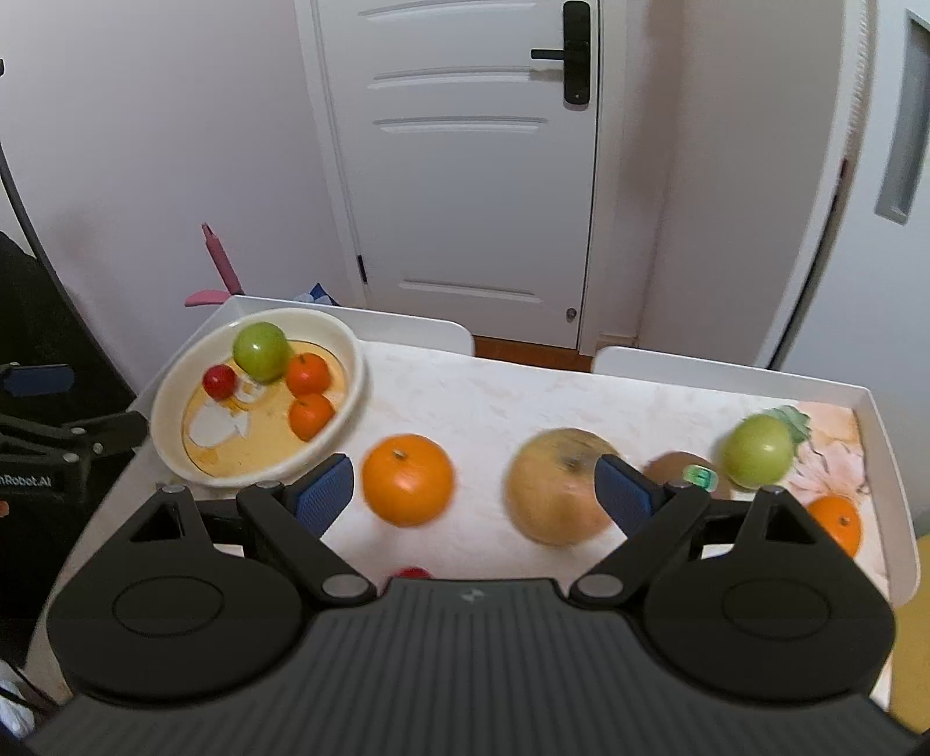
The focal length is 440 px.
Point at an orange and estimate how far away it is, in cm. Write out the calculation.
Position in the image: (408, 476)
Opposite edges: (362, 486), (454, 474)
Size in the image = √((454 − 362)² + (486 − 474)²) = 93 px
Real size ≈ 5.8 cm
Distance from the camera = focal length × real size / size in the image = 440 × 5.8 / 93 = 27.4 cm
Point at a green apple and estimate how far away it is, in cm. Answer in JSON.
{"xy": [260, 348], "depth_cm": 34.3}
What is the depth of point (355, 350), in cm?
35.6
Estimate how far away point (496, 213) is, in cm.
121.6
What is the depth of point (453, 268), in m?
1.392
